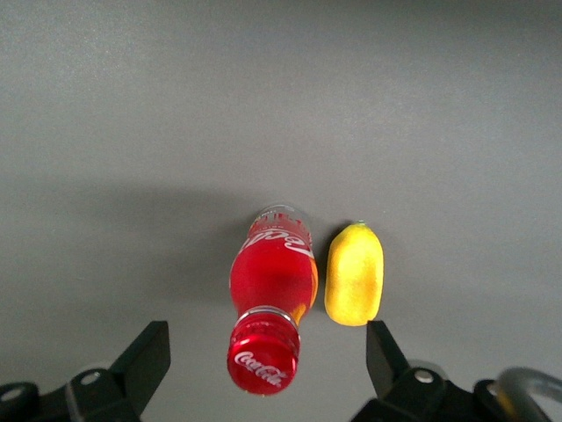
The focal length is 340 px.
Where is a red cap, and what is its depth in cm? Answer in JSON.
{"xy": [262, 360], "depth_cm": 11.5}
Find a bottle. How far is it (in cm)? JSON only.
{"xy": [274, 272], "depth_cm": 16.1}
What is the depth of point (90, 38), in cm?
26.0
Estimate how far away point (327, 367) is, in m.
0.319
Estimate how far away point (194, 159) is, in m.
0.279
